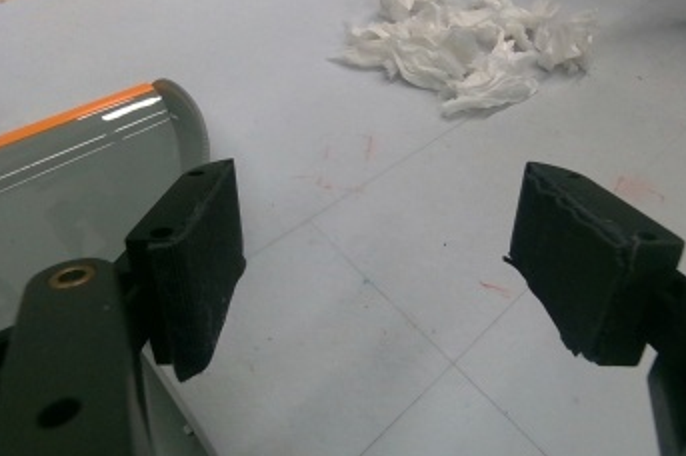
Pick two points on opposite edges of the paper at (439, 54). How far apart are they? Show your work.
Real span ≈ 17.2 cm
Edges: (345, 54), (589, 54)
Span in pixels = 589 − 345 = 244 px
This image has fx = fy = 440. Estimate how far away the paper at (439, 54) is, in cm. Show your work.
Depth = focal length × real span / span in pixels = 440 × 17.2 / 244 = 31.0 cm
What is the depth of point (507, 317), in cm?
18.6
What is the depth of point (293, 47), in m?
0.30
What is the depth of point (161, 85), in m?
0.25
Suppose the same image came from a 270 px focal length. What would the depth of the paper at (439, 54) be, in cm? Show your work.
Depth = focal length × real span / span in pixels = 270 × 17.2 / 244 = 19.0 cm
